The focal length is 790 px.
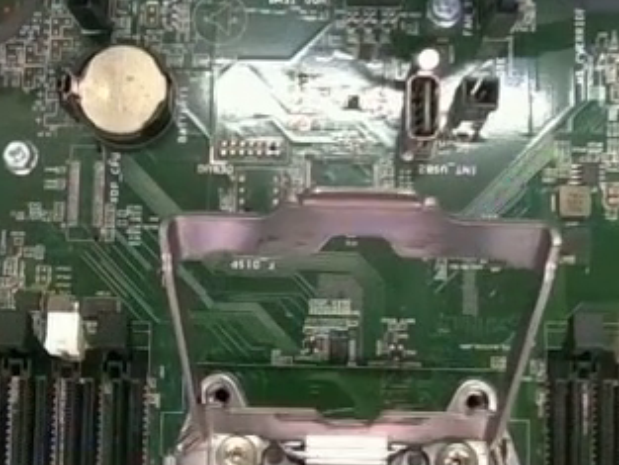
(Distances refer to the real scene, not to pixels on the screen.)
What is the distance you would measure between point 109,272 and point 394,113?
7.3 centimetres

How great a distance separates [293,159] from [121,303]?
5.0cm

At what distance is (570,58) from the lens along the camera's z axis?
18.1 centimetres

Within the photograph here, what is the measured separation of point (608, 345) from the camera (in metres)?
0.156

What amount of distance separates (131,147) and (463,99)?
2.91 inches

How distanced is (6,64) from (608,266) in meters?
0.142

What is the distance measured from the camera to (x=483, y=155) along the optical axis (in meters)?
0.177

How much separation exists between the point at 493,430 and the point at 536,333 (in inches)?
0.91

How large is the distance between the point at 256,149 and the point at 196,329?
0.042 meters

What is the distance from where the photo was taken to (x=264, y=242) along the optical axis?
0.174 m

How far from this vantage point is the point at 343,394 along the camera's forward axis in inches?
6.64

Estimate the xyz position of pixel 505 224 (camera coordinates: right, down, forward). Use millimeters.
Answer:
(43, -1, 174)

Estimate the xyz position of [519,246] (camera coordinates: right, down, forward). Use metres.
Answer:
(0.046, 0.003, 0.173)

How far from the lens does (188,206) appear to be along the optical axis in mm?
176

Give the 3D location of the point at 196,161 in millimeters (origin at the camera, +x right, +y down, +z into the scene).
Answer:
(-25, -16, 178)

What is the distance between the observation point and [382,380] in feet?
0.554

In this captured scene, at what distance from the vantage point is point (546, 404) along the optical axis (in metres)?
0.167

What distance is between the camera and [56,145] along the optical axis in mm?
180
